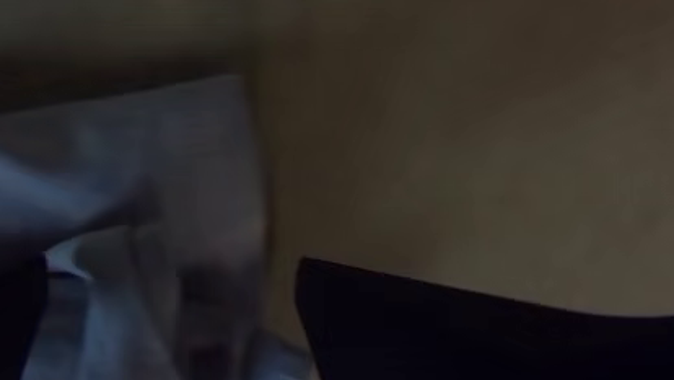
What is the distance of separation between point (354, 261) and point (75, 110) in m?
0.087

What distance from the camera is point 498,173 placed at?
0.551 feet

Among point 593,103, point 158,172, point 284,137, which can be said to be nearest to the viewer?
point 158,172

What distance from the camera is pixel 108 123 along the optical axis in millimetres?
123

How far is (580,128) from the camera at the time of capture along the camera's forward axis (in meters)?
0.174

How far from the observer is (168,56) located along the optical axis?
5.32 inches

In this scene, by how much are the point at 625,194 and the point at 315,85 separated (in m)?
0.123

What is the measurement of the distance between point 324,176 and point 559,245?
3.47 inches

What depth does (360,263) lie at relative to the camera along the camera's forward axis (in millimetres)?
162

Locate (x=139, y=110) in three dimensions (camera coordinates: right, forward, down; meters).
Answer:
(-0.047, 0.126, -0.019)

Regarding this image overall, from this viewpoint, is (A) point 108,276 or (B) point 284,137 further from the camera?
(B) point 284,137

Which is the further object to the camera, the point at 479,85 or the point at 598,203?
the point at 598,203

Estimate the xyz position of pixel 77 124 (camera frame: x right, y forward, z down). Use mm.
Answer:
(-60, 121, -15)

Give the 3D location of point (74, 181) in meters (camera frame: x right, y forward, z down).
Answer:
(-0.060, 0.119, -0.001)

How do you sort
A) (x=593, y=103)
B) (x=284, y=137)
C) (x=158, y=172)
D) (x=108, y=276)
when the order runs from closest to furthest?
(x=108, y=276), (x=158, y=172), (x=284, y=137), (x=593, y=103)

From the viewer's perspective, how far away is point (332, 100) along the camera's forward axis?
149 mm

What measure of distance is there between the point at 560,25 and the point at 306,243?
10.5cm

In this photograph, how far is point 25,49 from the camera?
0.407ft

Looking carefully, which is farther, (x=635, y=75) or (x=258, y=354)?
(x=635, y=75)

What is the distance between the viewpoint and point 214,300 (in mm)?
140

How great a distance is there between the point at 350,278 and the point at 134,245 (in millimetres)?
46

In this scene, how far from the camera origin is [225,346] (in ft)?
0.446

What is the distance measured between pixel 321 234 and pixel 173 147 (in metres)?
0.050
